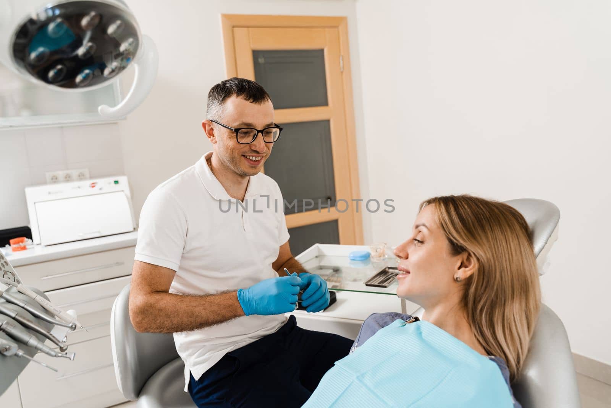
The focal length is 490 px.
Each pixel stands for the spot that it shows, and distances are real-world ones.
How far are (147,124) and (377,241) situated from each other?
6.22 ft

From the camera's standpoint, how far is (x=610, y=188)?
7.17 feet

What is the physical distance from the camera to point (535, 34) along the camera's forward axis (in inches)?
94.3

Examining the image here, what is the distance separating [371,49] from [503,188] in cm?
150

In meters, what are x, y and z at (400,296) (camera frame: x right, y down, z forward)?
(0.22, 0.21, 1.14)

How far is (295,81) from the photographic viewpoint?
3512 mm

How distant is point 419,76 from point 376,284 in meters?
1.99

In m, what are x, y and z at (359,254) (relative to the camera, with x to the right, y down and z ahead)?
(0.21, 0.19, 1.89)

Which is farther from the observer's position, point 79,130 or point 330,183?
point 330,183

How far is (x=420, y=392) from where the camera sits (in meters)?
0.89

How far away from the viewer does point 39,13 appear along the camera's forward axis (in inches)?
19.3

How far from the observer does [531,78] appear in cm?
245

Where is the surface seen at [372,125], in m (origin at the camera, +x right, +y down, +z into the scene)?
(0.51, -0.59, 3.71)

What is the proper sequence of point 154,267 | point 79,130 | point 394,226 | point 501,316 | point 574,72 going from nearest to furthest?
point 501,316
point 154,267
point 574,72
point 79,130
point 394,226

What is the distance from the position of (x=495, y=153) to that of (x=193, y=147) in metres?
1.86

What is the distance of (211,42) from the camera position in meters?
3.23

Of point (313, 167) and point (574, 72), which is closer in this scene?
point (574, 72)

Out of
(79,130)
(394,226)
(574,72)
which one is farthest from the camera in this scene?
(394,226)

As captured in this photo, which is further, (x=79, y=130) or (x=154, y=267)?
(x=79, y=130)

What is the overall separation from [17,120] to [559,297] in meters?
2.87

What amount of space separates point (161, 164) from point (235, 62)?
0.85m

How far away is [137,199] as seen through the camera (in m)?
3.08

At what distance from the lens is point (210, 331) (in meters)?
1.39
